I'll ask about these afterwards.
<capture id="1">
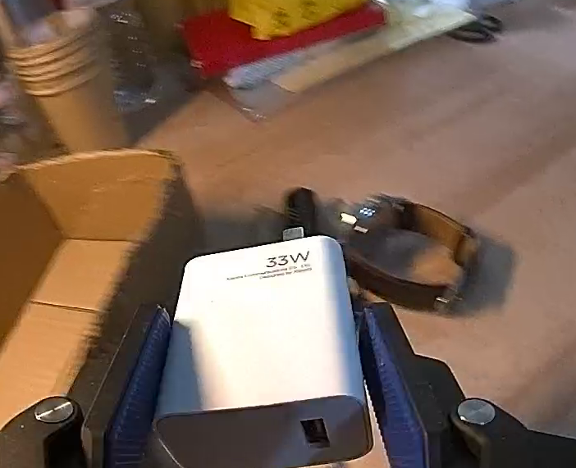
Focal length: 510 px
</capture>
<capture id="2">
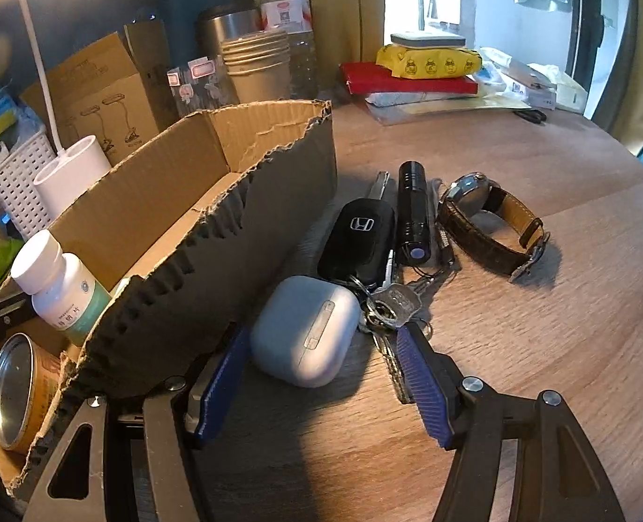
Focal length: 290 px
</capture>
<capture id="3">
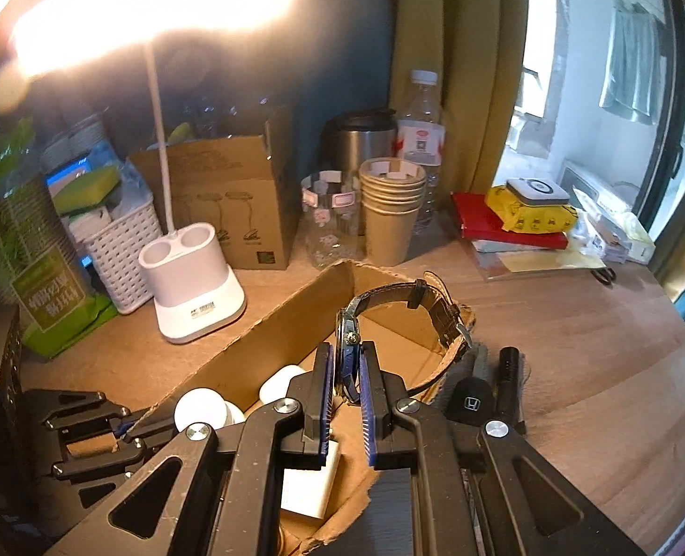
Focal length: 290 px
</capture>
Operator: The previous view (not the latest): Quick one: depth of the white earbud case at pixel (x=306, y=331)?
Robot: 12.3 cm.
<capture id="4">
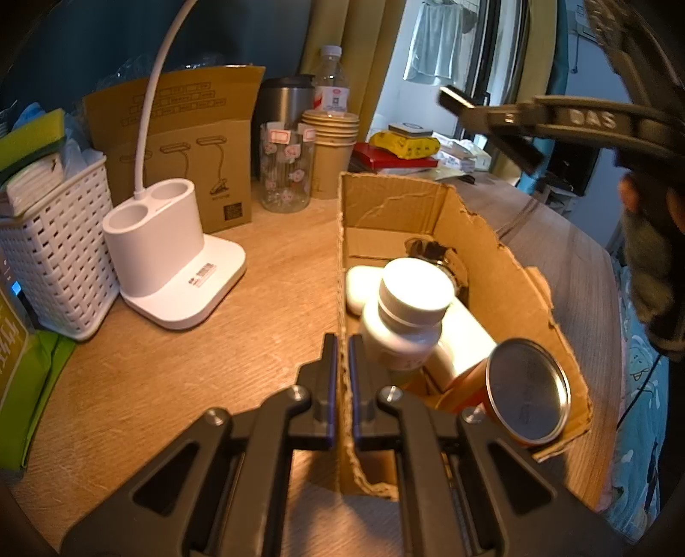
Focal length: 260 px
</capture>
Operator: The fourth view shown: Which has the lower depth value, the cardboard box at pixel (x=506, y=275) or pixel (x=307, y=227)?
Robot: The cardboard box at pixel (x=506, y=275).
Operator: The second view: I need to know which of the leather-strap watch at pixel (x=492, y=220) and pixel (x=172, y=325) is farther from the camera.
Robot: The leather-strap watch at pixel (x=492, y=220).
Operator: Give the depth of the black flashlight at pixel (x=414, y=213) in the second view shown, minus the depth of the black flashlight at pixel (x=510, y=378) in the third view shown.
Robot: -4.4 cm.
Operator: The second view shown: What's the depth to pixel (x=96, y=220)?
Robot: 15.4 cm.
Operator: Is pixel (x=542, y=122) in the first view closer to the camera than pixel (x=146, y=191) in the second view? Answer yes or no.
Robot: No.
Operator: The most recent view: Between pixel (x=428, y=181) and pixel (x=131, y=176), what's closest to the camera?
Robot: Pixel (x=131, y=176).
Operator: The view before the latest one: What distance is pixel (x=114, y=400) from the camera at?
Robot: 20.4 cm.
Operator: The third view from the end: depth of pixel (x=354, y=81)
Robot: 30.4 cm.
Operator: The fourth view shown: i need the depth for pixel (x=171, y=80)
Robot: 12.9 cm.
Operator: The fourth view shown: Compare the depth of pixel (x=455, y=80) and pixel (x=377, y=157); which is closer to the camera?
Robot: Pixel (x=377, y=157).
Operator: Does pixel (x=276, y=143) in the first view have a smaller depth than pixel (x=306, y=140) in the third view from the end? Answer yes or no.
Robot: No.
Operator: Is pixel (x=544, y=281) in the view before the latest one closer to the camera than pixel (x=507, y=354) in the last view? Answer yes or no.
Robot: No.
